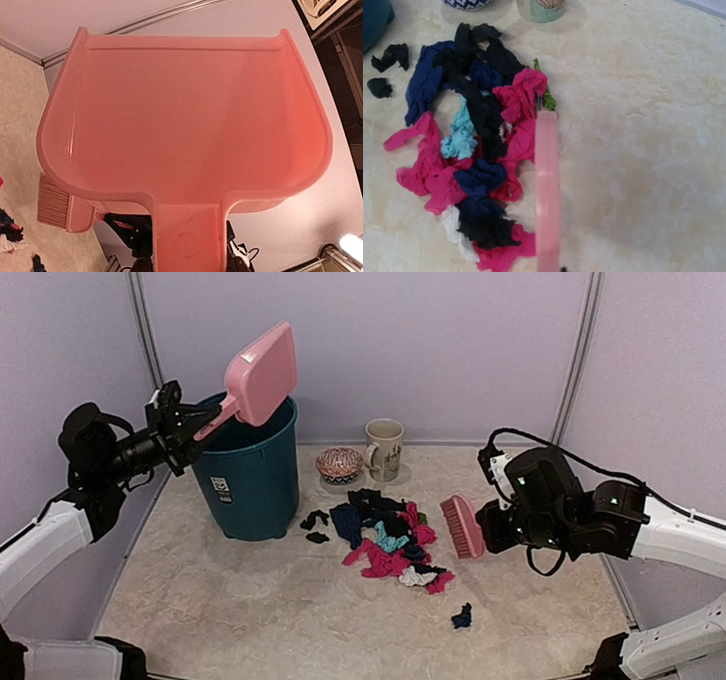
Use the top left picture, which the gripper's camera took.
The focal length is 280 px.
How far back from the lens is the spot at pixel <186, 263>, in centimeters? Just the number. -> 8.6
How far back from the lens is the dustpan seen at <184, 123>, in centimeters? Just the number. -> 15.2
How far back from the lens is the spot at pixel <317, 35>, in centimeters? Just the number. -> 288.7
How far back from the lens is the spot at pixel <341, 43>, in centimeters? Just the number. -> 274.4
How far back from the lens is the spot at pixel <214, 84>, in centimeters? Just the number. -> 16.2
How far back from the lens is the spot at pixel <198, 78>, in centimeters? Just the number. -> 16.4
